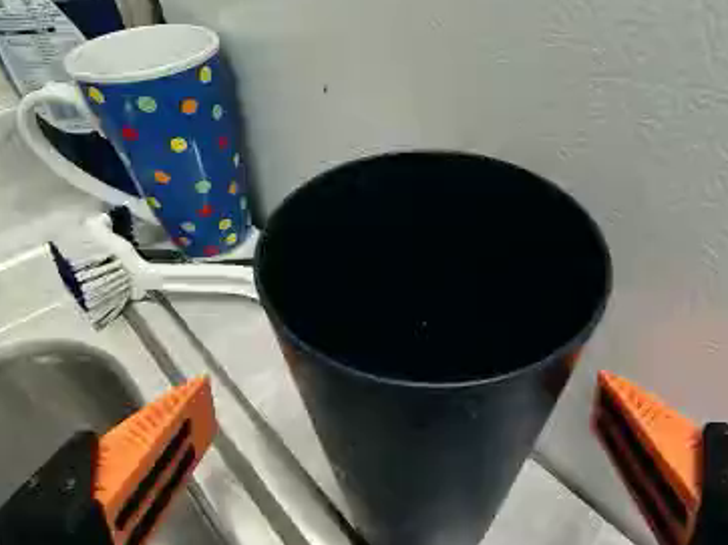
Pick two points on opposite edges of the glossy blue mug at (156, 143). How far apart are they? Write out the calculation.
True span ≈ 12.6 cm
Edges: (42, 159), (238, 133)
Apparent span = √((238 − 42)² + (159 − 133)²) = 198 px
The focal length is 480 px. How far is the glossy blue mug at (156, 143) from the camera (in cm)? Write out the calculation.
Distance = focal length × true span ÷ apparent span = 480 × 12.6 ÷ 198 = 30.5 cm
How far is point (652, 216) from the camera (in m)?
0.145
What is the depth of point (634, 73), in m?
0.130
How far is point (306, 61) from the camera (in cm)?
24.9
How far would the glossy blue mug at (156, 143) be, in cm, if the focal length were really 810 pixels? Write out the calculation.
Distance = focal length × true span ÷ apparent span = 810 × 12.6 ÷ 198 = 51.5 cm
